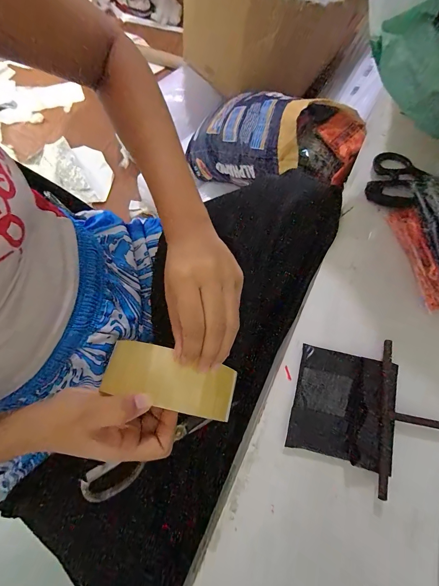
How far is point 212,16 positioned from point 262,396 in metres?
1.25

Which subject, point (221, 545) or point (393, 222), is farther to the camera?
point (393, 222)

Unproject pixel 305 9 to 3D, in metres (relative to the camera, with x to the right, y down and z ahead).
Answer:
(0.256, -0.845, 0.857)

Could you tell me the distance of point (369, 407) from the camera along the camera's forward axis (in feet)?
1.13

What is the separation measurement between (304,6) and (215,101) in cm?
51.4

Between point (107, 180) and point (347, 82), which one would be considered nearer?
point (347, 82)

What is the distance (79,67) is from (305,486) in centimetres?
49.6

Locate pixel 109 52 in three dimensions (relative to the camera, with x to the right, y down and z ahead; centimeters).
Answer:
(-10.0, -21.8, 26.0)

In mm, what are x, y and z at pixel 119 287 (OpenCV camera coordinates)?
(-135, -8, 386)

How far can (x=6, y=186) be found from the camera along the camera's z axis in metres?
0.20

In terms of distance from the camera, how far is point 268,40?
0.96m

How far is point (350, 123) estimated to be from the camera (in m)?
0.79

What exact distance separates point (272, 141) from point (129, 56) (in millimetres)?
603

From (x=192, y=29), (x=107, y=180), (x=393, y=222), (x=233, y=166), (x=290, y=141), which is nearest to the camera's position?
(x=393, y=222)

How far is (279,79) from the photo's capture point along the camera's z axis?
42.18 inches

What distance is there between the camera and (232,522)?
33.2cm

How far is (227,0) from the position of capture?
90.2 centimetres

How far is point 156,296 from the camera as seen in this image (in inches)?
16.60

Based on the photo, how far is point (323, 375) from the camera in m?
0.36

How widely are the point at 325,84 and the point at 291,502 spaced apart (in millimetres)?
1279

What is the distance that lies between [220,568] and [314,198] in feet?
2.73

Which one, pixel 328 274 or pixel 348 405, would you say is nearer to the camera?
pixel 348 405

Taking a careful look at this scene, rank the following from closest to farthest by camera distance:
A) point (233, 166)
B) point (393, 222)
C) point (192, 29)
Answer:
point (393, 222) < point (233, 166) < point (192, 29)
